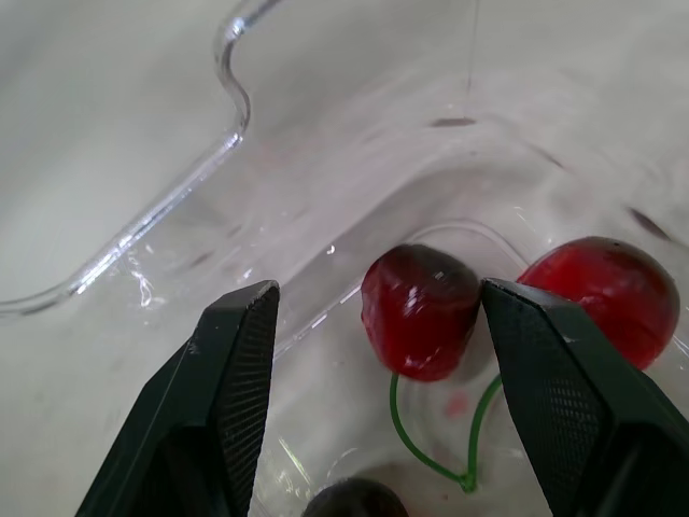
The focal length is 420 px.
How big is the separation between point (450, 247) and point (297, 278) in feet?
0.153

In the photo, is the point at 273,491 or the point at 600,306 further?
the point at 273,491

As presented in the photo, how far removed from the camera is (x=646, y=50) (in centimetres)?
11.0

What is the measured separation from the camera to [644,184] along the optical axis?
0.106 m

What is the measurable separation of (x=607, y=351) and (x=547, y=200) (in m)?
0.059

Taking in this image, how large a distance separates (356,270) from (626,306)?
6.8 cm

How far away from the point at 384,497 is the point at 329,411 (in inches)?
1.21

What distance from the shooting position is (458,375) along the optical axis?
113 mm

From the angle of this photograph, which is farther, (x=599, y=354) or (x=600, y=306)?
(x=600, y=306)

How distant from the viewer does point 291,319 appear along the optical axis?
12.9 centimetres

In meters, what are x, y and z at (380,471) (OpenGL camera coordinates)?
(0.010, -0.059, -0.116)

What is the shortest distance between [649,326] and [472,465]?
0.055m

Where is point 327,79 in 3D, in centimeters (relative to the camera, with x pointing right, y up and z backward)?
(-0.5, 5.7, -13.1)

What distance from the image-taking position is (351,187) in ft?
0.418

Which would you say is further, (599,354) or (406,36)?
(406,36)

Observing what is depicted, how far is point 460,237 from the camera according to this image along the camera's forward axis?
0.392 feet

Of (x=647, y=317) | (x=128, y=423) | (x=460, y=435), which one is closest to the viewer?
(x=128, y=423)

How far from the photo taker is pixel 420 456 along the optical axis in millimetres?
114

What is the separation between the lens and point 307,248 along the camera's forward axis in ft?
0.423

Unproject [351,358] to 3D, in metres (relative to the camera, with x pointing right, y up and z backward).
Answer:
(0.002, -0.029, -0.123)

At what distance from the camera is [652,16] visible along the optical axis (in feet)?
0.362

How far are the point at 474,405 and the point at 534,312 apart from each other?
0.148 feet

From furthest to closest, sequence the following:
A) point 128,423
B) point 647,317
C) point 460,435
point 460,435 > point 647,317 > point 128,423
